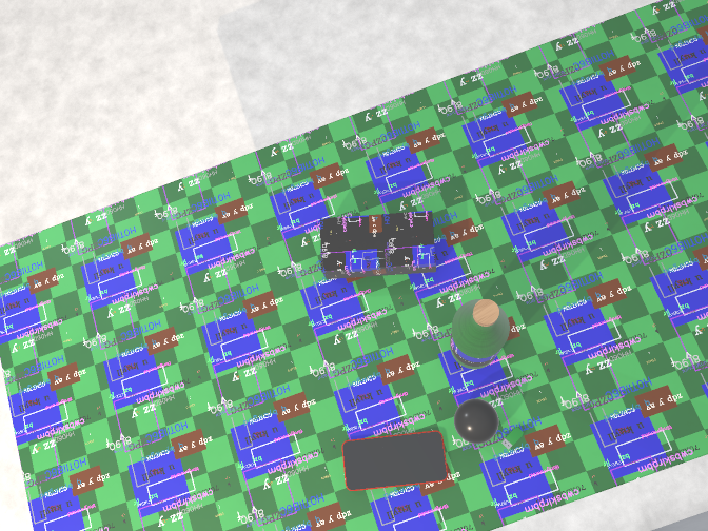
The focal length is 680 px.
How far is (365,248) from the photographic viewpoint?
1.086 meters

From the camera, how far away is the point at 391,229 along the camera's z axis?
1.089m

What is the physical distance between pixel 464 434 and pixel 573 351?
0.733 ft

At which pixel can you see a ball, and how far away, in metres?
(476,420), 0.993 metres

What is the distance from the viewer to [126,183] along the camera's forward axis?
2.189 meters

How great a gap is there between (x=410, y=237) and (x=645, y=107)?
464 millimetres

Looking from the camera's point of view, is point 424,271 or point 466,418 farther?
point 424,271

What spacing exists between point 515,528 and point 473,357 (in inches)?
42.11

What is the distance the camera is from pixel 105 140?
223.7 cm

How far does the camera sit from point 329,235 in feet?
3.605

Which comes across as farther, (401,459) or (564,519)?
(564,519)

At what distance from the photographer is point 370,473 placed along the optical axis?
105.0 centimetres

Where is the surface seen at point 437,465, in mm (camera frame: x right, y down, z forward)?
(128, 305, 1041)

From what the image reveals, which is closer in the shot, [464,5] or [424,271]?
[424,271]

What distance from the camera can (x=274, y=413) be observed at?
1099 mm

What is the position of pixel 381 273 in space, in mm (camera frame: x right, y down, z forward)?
(46, 13, 1117)

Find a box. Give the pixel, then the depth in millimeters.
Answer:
(377, 244), 1085 millimeters

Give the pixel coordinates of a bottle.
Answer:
(478, 333)

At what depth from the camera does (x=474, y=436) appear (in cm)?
99.8

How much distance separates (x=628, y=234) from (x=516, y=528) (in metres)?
1.023

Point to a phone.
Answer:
(394,460)
